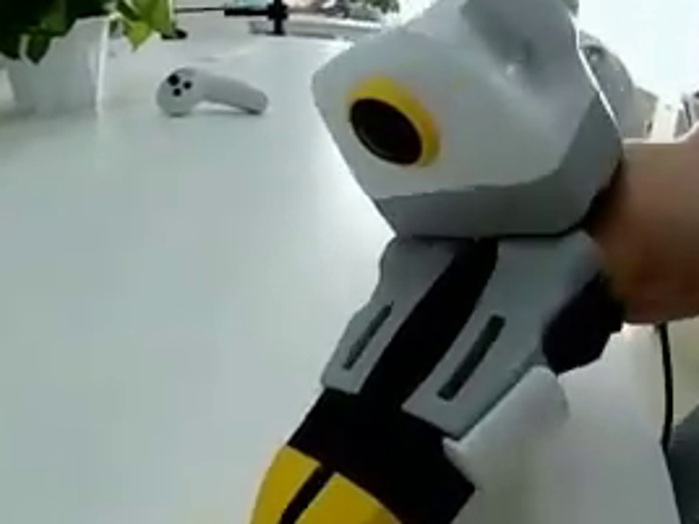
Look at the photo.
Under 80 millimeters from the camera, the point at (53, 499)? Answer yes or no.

no

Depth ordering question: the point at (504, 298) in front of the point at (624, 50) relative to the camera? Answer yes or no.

yes

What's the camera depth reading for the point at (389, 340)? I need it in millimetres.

~153 millimeters

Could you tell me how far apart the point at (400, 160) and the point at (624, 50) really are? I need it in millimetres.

~5174 millimeters

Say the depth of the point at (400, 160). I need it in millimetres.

~145 millimeters

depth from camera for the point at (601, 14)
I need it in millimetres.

~4300 millimeters

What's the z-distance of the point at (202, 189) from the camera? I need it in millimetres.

~405 millimeters

